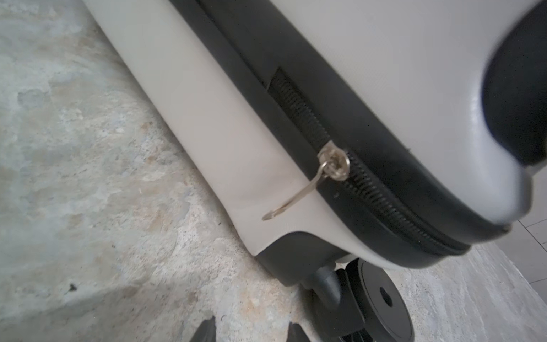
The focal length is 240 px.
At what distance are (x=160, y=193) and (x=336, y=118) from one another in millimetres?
128

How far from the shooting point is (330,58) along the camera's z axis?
93 millimetres

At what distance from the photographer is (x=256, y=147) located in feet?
0.422

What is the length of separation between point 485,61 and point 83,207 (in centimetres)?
18.4

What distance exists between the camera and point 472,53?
0.246ft

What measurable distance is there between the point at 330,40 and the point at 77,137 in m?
0.167

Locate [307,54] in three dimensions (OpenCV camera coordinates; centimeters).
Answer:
(1.2, -4.1, 9.7)

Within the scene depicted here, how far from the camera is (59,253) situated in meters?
0.110

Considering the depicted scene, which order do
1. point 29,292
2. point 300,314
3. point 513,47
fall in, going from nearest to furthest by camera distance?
point 513,47
point 29,292
point 300,314

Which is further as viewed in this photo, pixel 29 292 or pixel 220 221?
pixel 220 221

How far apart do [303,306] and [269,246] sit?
0.061 meters

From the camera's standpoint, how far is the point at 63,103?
0.531ft

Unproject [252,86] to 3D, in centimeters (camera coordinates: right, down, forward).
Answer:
(-1.1, -3.6, 11.6)

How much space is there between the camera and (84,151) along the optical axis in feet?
0.490

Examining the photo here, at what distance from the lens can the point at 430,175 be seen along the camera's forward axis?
0.283 ft

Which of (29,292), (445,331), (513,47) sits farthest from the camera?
(445,331)

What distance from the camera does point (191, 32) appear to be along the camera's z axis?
5.31 inches

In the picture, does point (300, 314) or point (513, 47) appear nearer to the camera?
point (513, 47)

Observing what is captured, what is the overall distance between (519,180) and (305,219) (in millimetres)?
77

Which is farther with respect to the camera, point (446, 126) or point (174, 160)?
point (174, 160)

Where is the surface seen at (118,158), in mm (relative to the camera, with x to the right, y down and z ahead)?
(-110, -8, 160)

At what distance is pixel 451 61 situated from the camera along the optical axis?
7.7 cm

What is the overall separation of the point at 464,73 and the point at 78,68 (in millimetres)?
246
